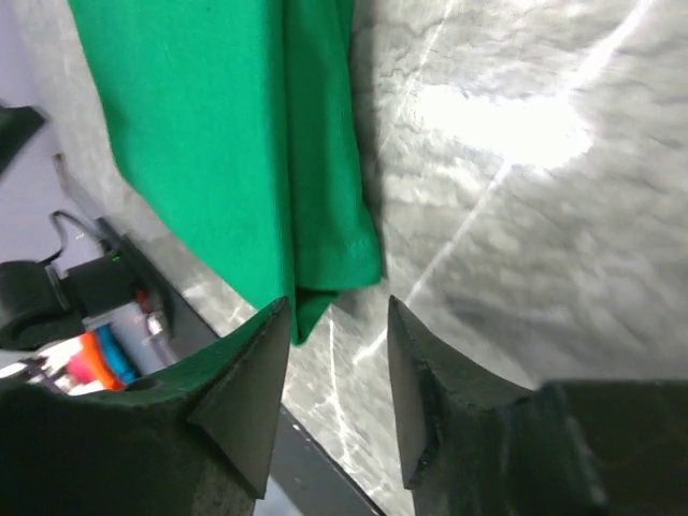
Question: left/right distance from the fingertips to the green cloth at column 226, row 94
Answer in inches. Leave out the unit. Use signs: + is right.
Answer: -1.7

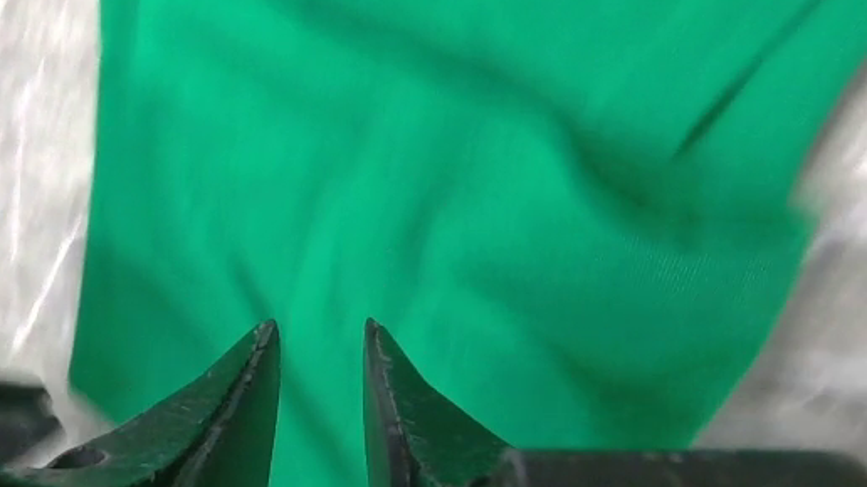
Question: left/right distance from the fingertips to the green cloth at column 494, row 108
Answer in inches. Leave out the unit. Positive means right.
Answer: 1.8

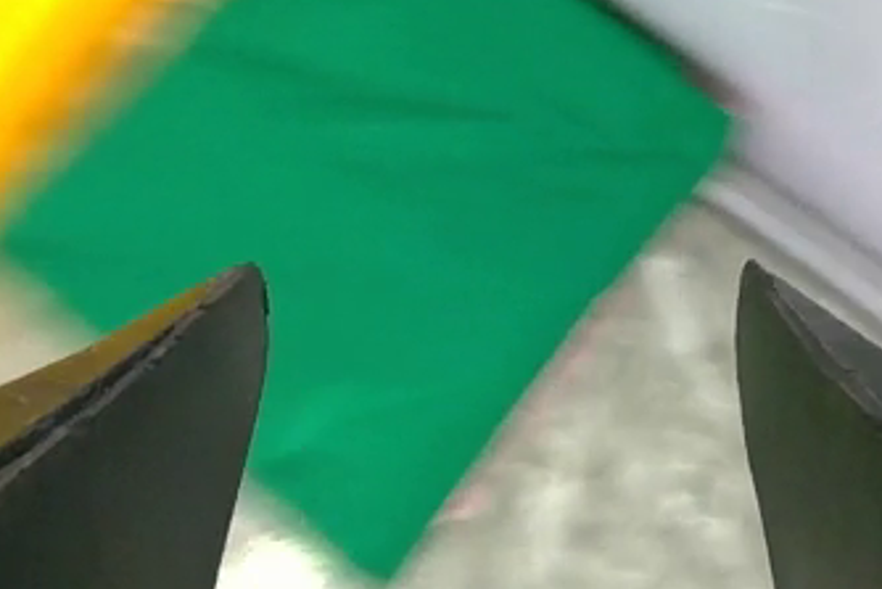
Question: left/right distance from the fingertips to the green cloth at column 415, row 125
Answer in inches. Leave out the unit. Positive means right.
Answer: -1.7

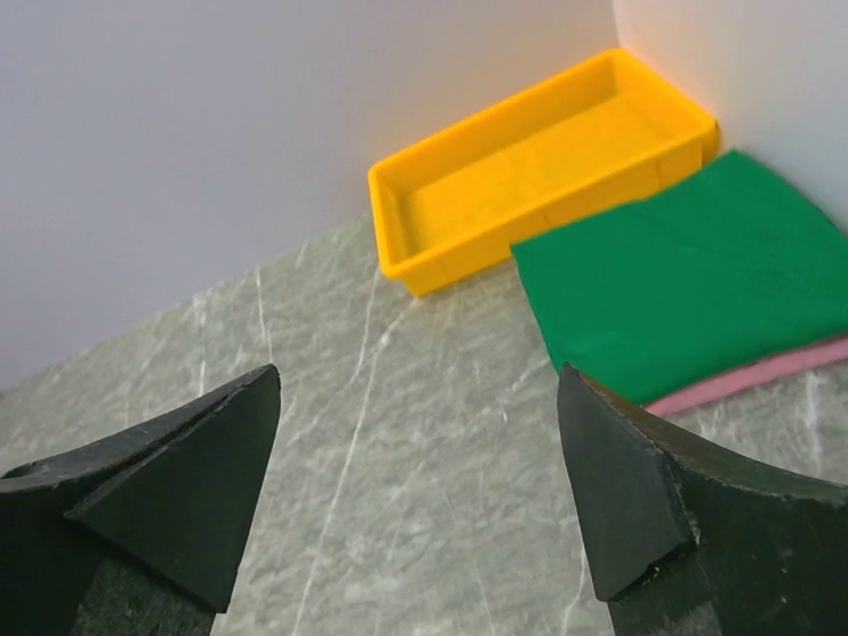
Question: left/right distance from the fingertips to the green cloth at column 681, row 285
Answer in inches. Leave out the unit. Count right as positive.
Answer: 8.2

